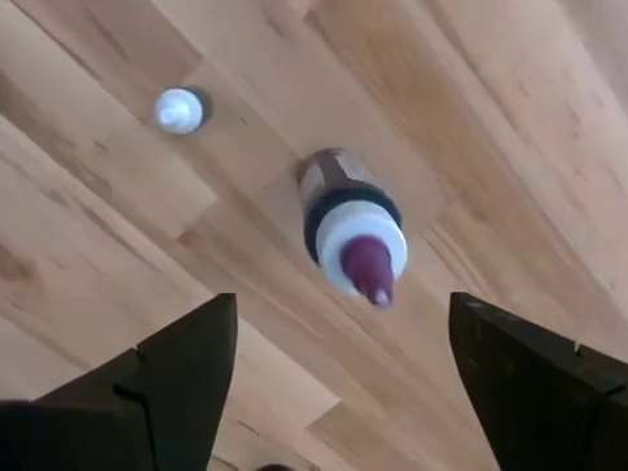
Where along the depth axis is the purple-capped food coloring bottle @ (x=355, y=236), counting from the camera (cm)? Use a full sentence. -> Measured from the camera, the purple-capped food coloring bottle @ (x=355, y=236) is 13 centimetres away.
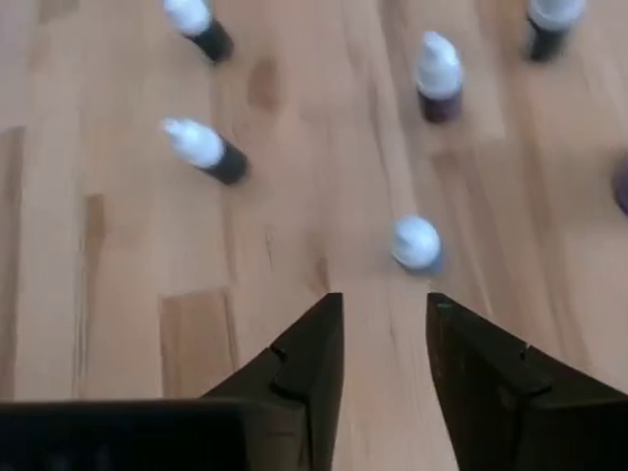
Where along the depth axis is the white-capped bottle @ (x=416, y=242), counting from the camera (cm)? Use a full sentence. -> Measured from the camera, the white-capped bottle @ (x=416, y=242) is 14 centimetres away.
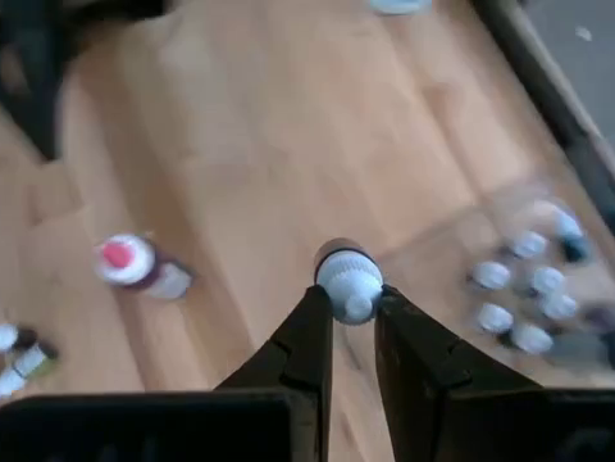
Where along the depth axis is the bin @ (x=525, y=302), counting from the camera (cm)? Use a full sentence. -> Measured from the camera, the bin @ (x=525, y=302) is 32 centimetres away.
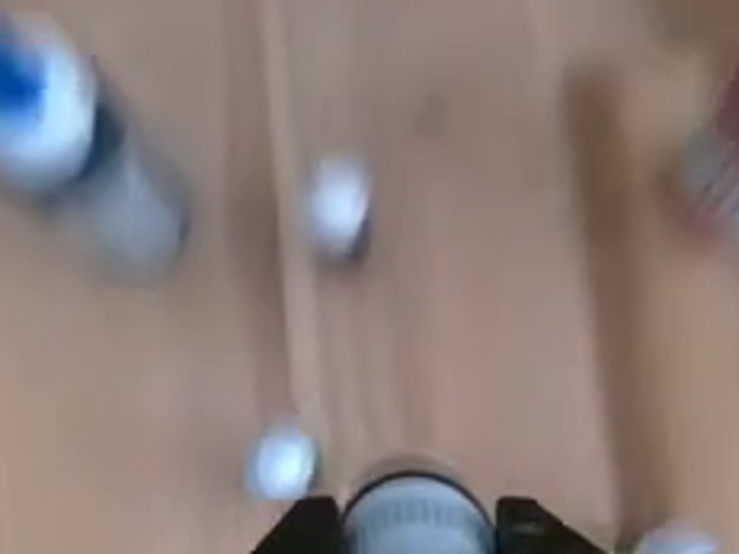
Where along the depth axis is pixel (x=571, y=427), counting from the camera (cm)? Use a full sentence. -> Measured from the camera, pixel (x=571, y=427) is 30 centimetres away.
